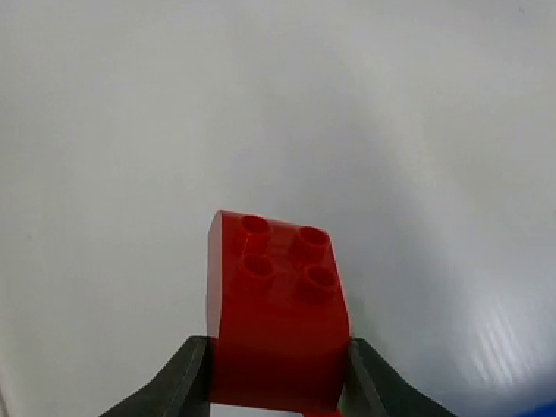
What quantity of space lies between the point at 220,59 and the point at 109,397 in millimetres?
232

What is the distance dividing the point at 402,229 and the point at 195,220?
13.0 centimetres

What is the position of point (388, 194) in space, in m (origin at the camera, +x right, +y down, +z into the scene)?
(0.065, -0.008, 0.343)

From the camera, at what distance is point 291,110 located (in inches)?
14.55

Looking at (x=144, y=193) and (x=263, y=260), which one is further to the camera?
(x=144, y=193)

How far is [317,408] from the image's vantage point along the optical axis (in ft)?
0.43

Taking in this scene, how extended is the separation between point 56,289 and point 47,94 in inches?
5.51

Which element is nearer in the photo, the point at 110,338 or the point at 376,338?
the point at 376,338

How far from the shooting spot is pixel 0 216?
1.357ft

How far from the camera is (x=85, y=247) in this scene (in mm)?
390

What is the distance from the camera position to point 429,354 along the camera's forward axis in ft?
1.04

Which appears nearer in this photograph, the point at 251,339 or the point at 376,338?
the point at 251,339

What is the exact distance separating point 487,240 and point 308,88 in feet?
0.47

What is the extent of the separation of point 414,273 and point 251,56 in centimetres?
17.4

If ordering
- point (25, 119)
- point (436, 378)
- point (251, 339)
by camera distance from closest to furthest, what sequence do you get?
point (251, 339) < point (436, 378) < point (25, 119)

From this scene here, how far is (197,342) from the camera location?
0.450 feet

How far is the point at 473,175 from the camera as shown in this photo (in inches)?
13.07

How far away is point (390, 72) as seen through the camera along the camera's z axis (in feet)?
1.17

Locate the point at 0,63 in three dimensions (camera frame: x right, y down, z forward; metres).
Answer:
(-0.204, -0.106, 0.439)

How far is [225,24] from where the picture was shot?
15.50 inches

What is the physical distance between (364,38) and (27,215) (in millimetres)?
257

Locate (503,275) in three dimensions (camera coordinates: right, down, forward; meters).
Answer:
(0.126, 0.037, 0.317)

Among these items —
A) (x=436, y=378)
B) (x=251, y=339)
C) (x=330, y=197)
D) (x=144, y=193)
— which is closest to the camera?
(x=251, y=339)
